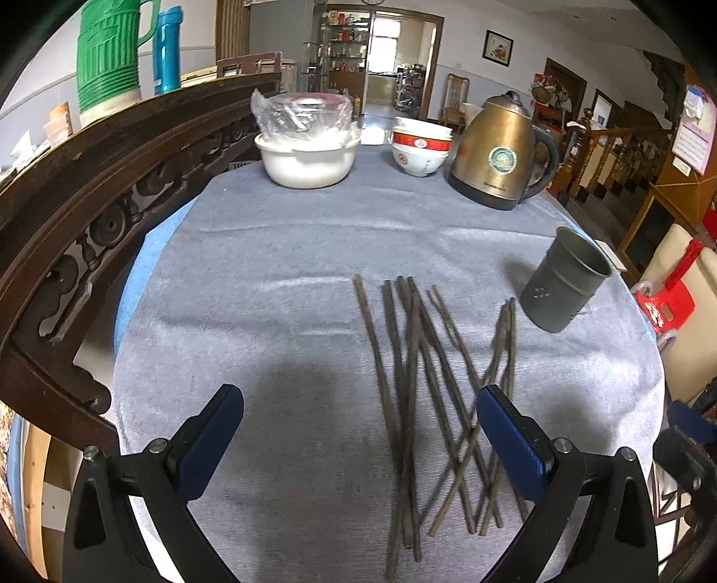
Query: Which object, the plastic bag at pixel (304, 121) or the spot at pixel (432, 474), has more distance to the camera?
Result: plastic bag at pixel (304, 121)
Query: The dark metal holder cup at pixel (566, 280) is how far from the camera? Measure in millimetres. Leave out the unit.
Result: 235
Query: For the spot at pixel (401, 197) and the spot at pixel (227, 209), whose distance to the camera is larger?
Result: spot at pixel (401, 197)
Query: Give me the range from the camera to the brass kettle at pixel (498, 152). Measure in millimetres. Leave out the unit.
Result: 393
